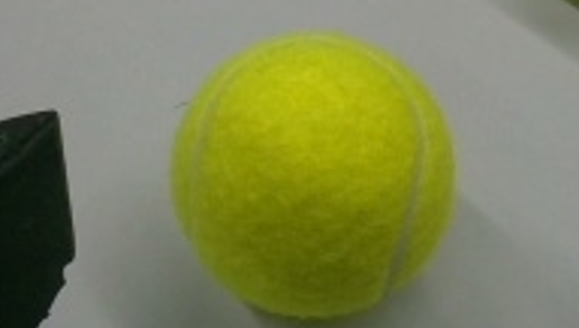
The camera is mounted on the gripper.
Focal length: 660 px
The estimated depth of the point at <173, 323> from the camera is 6.8 inches.
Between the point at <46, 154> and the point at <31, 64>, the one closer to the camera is the point at <46, 154>.
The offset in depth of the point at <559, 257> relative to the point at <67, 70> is -1.6 inches.
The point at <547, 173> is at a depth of 8.0 inches.
